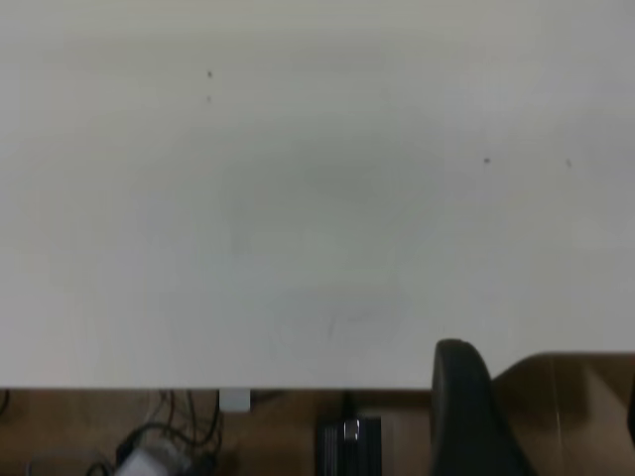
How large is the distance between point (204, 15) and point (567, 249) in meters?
0.32

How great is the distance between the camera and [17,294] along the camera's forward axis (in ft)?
1.36

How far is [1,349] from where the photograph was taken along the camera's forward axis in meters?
0.41

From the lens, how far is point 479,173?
0.43 meters

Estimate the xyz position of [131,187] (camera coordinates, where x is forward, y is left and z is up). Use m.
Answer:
(0.434, 0.137, 0.041)

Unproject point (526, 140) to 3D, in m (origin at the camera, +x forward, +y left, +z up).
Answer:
(0.441, -0.146, 0.076)

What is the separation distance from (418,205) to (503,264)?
71 millimetres

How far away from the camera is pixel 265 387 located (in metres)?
0.40

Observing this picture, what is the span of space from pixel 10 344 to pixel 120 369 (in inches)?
2.98

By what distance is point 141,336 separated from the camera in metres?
0.41

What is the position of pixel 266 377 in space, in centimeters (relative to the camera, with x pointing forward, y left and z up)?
(40.1, 3.8, -8.7)

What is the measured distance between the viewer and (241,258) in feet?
1.38

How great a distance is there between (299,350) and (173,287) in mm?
97

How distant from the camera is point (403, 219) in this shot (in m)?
0.43

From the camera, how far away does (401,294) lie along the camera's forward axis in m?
0.41

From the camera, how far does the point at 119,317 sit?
0.41 metres

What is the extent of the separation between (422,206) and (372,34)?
0.463 ft

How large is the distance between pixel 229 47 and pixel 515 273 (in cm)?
26.7
